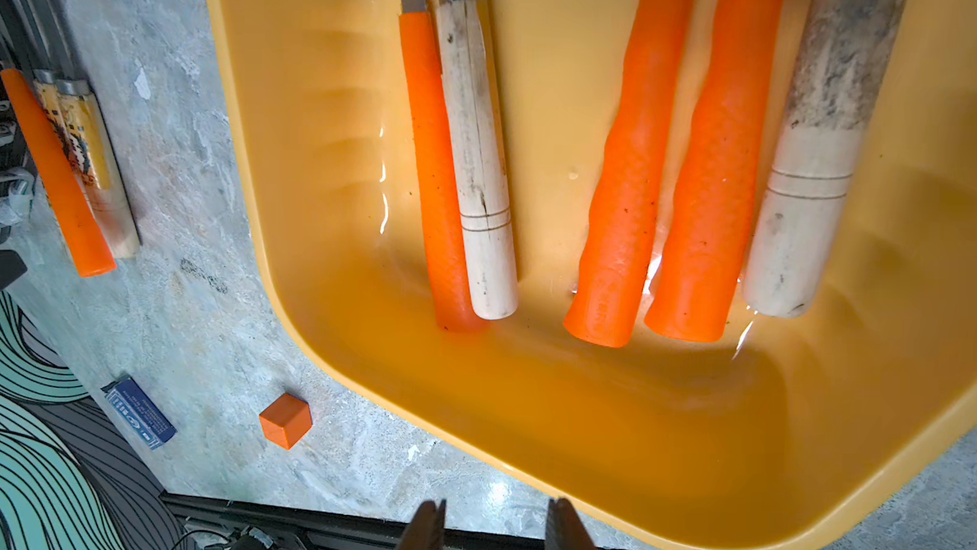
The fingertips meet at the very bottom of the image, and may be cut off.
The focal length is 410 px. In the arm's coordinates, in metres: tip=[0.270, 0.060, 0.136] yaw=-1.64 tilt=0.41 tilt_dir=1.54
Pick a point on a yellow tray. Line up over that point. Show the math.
Yellow tray: pixel (649, 465)
Where the gripper would land: (585, 301)
Gap right in the image ~ 0.038 m
Gap up in the image ~ -0.056 m
Image right, in the arm's axes = (cos(yaw), sin(yaw)) = (cos(-1.64), sin(-1.64)) = (-0.069, -0.998)
Image up, in the arm's axes = (-sin(yaw), cos(yaw)) = (0.998, -0.069)
Move = gap right * image right + gap up * image up = 0.038 * (-0.069, -0.998) + (-0.056) * (0.998, -0.069) = (-0.059, -0.034) m
Target = tip + move = (0.270, 0.060) + (-0.059, -0.034) = (0.211, 0.026) m
Length of the move = sqrt((-0.059)**2 + (-0.034)**2) = 0.068 m
Already lined up (within 0.02 m)? 0.068 >= 0.02, so no
